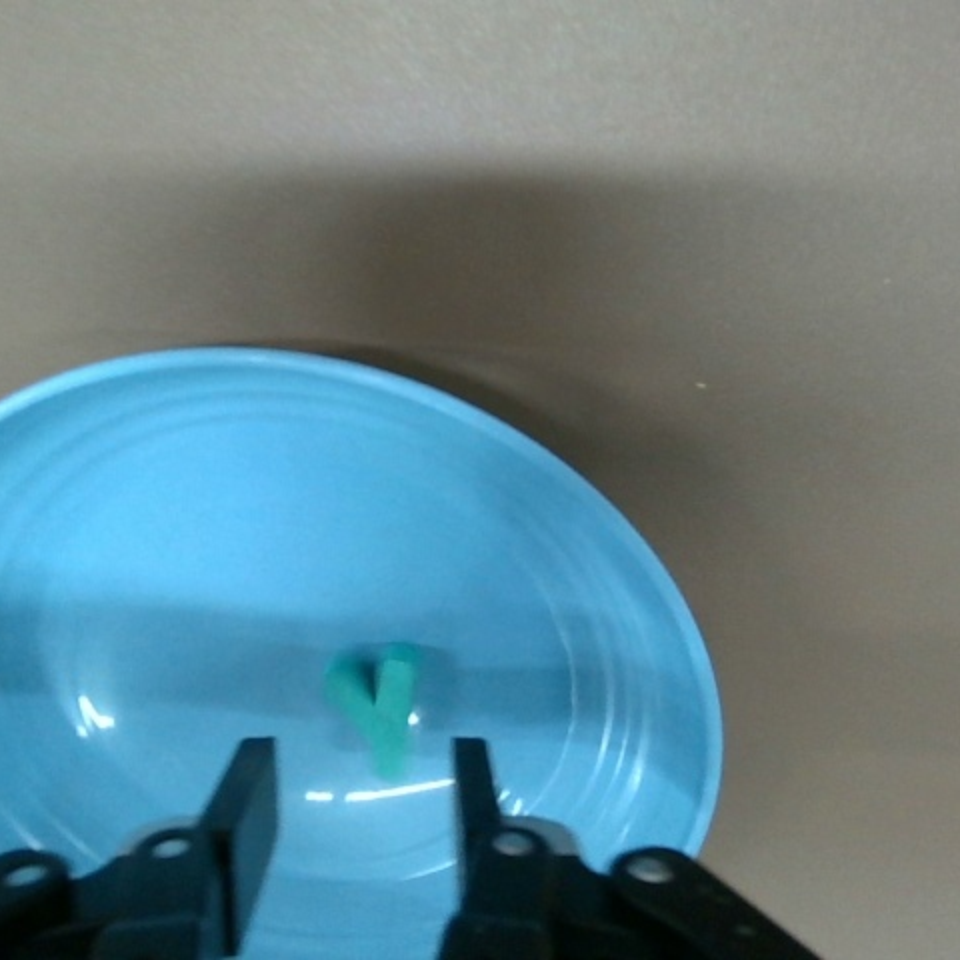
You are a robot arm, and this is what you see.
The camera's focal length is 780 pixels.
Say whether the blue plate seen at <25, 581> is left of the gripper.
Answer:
yes
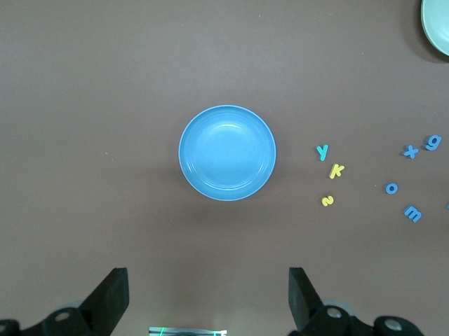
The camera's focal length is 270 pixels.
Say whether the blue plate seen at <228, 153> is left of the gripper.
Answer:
no
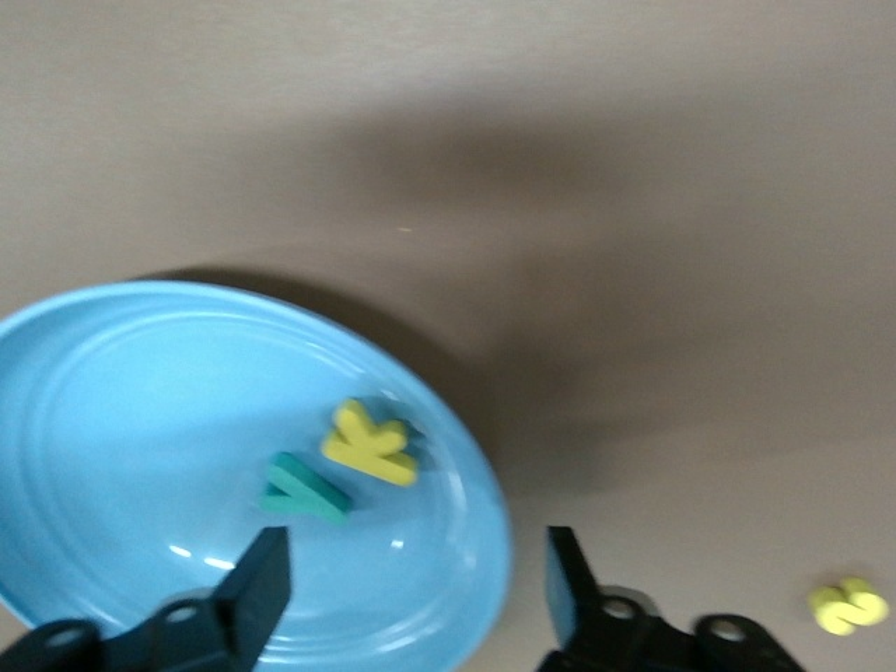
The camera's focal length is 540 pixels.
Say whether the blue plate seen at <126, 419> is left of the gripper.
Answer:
yes
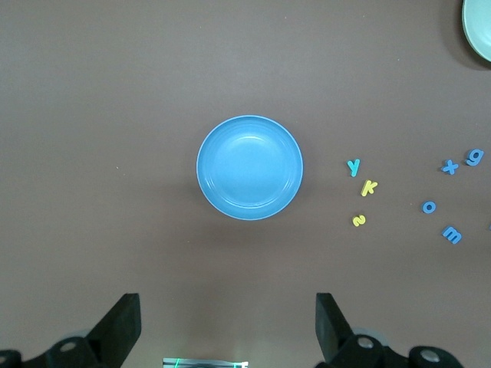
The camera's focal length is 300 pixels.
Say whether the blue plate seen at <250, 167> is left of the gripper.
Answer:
no
